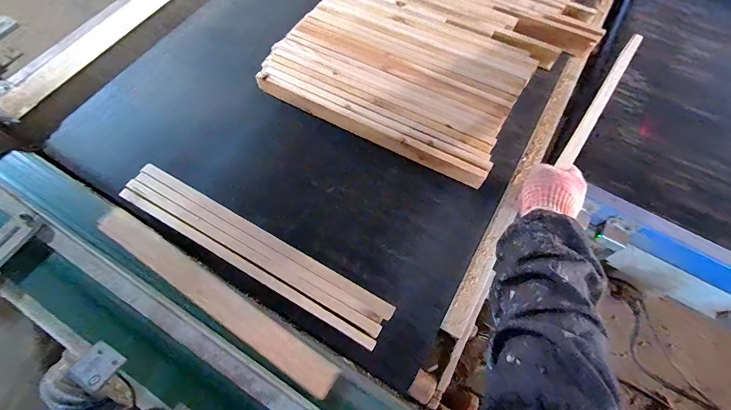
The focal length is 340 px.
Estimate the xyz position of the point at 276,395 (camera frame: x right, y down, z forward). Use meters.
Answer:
(-0.128, 0.277, 0.487)

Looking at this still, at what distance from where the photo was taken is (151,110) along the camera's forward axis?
712 millimetres

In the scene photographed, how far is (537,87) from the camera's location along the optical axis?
0.719 meters

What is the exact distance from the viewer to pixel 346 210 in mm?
615

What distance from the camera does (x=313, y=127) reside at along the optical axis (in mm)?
665

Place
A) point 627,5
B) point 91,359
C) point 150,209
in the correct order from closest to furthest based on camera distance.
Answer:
1. point 91,359
2. point 150,209
3. point 627,5

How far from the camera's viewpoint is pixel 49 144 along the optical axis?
0.659 meters

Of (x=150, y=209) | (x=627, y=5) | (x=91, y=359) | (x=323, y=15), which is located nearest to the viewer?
(x=91, y=359)

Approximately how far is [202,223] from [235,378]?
243 mm

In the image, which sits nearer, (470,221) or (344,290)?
(344,290)

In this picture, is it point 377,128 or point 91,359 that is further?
point 377,128

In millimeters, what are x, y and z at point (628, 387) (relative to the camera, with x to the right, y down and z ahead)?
(1031, 717, 1320)

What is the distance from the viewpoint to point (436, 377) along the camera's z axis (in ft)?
1.666

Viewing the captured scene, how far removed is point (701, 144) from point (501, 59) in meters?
0.444

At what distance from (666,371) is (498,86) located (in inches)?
51.47

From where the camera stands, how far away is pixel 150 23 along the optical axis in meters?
0.776

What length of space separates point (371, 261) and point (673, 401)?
4.751 feet

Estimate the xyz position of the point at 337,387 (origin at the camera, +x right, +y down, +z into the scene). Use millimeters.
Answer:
(-43, 274, 505)

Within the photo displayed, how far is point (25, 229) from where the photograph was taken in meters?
0.575

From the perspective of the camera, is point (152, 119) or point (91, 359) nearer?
point (91, 359)

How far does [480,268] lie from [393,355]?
202mm

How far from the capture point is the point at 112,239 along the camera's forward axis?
57.9cm

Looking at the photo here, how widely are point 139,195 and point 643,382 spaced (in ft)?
5.822
